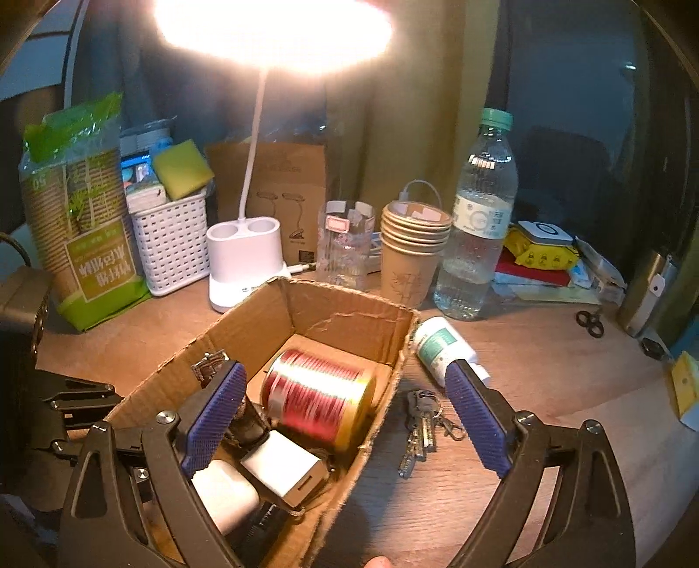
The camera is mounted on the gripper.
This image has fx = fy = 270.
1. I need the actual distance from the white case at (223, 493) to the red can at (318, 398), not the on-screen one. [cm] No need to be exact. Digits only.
9
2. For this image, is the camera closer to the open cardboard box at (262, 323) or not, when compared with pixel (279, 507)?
nope
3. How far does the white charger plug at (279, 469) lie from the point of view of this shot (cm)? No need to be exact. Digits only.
13
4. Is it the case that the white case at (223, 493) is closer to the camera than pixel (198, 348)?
yep
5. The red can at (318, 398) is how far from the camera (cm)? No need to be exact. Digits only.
14
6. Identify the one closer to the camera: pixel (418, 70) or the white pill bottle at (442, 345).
white pill bottle at (442, 345)
